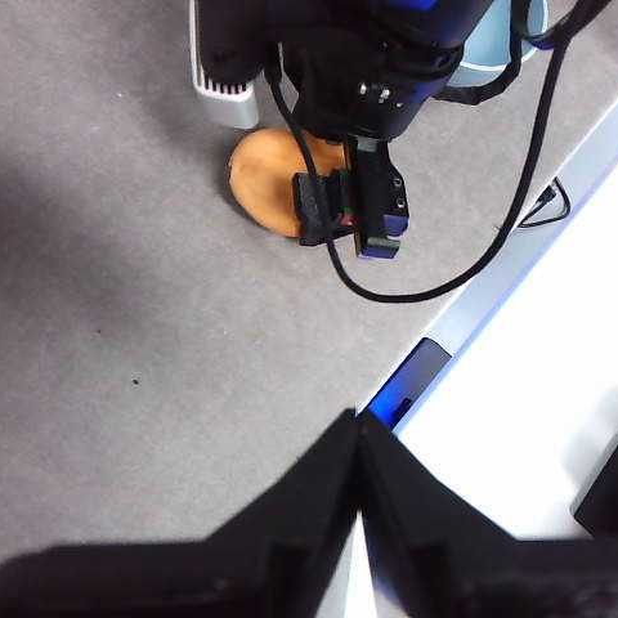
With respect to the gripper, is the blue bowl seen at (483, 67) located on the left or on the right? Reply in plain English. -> It's right for the blue bowl seen at (483, 67).
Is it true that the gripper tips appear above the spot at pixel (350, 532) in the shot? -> Yes.
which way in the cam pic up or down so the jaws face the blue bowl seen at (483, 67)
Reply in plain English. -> Head up to aim at the blue bowl seen at (483, 67).
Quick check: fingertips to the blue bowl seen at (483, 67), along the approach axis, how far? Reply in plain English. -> 327mm ahead.
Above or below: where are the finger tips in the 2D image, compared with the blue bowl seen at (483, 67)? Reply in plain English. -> In the 2D image, the finger tips are below the blue bowl seen at (483, 67).
